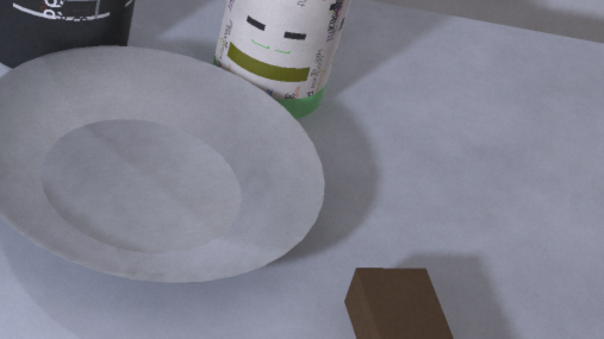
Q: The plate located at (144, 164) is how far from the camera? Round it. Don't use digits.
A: twenty-nine inches
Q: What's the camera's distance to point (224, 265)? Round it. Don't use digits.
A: twenty-six inches
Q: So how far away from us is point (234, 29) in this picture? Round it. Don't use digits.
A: thirty inches
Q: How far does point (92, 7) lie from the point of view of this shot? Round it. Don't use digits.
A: thirty inches
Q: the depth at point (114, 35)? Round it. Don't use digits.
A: thirty-one inches
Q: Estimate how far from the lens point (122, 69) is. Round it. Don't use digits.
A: thirty inches
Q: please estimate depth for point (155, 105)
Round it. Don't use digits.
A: thirty inches
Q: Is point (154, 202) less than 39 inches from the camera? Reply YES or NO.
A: YES
